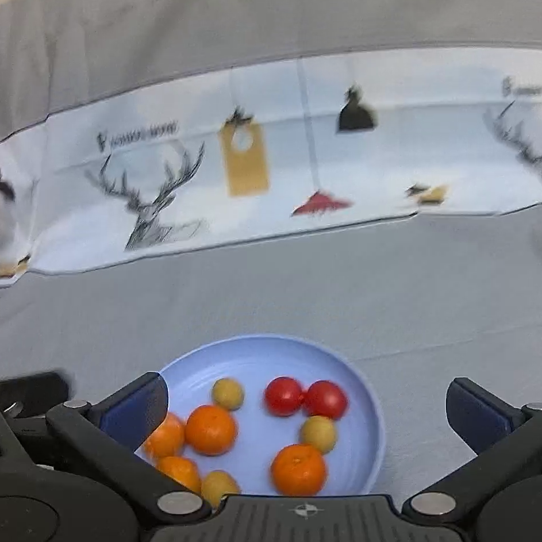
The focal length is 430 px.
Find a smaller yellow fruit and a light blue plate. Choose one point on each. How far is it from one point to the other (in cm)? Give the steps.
Smaller yellow fruit: pixel (319, 430), depth ≈ 29.2 cm
Light blue plate: pixel (252, 360), depth ≈ 37.0 cm
Gap across the image ≈ 6.7 cm
Depth gap = 37.0 − 29.2 = 7.8 cm
Distance = √(gap across the image² + depth gap²) = √(6.7² + 7.8²) = 10.3 cm
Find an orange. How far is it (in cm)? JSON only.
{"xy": [297, 469], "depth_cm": 26.3}
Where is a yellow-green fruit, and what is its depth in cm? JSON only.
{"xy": [226, 389], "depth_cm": 33.4}
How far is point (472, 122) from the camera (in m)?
0.594
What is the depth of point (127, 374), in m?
0.384
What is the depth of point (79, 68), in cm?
52.6
